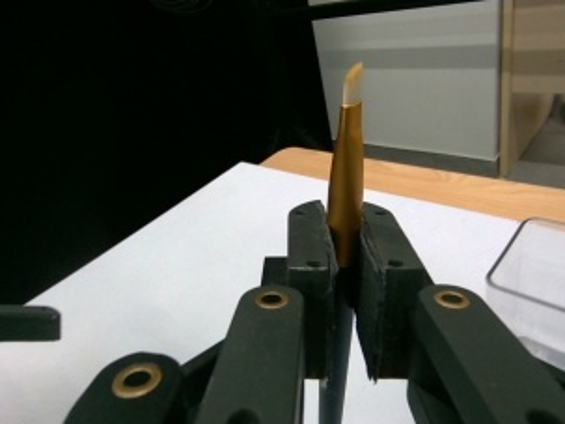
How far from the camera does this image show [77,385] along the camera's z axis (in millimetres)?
343

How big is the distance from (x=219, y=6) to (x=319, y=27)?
41.2cm

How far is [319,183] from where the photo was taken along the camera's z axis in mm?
520

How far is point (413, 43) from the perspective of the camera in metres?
1.375

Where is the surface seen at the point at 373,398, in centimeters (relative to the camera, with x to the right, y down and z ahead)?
(6.0, 12.3, 26.4)

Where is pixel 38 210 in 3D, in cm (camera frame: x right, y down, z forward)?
(-64.4, -0.5, 109.7)

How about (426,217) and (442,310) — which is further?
(426,217)

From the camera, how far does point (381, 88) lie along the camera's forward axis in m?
1.558

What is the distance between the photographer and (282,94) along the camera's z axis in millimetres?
1544

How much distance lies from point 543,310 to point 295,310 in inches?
6.29

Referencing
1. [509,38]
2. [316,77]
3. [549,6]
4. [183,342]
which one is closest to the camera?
[183,342]

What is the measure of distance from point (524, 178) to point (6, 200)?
1.602m

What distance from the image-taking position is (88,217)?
47.92 inches

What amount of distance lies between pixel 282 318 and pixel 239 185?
51.4 cm

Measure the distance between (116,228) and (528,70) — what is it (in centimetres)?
138.3

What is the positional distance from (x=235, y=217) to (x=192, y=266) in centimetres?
9.0

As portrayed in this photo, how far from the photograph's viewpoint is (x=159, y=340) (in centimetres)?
36.2

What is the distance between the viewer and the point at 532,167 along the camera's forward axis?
1450mm

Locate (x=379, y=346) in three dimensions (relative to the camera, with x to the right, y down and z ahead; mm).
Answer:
(20, 27, 82)

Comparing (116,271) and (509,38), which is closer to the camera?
(116,271)

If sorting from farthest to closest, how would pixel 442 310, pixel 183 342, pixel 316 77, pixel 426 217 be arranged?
pixel 316 77 → pixel 426 217 → pixel 183 342 → pixel 442 310

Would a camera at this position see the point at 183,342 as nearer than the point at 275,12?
Yes

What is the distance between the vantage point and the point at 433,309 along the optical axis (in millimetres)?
67
